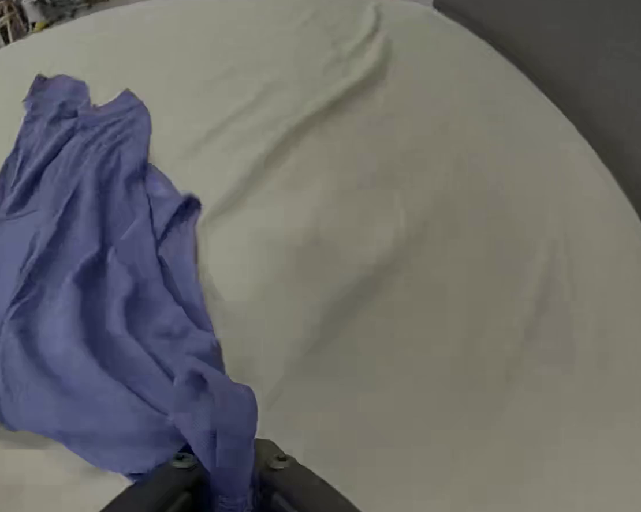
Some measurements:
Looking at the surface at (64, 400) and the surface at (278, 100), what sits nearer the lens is the surface at (64, 400).
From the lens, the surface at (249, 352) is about 8 inches away.
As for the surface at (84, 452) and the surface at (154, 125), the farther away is the surface at (154, 125).
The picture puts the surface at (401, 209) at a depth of 11 inches.
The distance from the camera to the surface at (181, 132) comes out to 13 inches.
